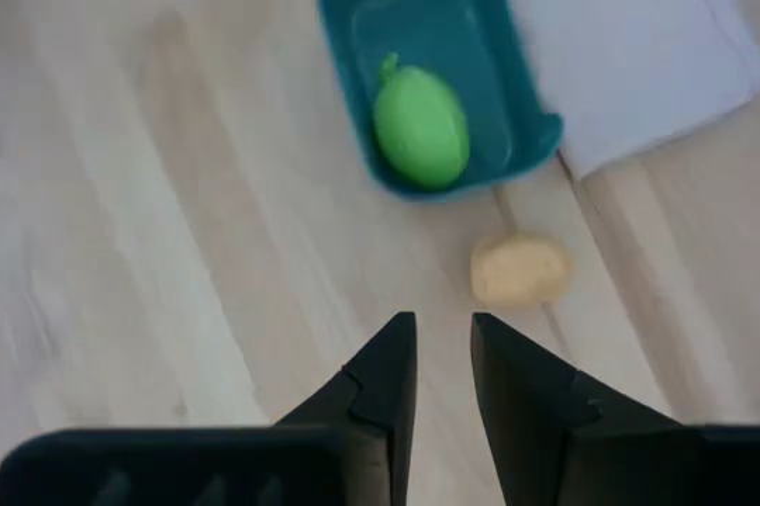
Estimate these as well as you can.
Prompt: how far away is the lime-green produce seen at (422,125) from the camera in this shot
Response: Roughly 24.8 centimeters.

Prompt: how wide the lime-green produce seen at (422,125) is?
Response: Roughly 6.6 centimeters.

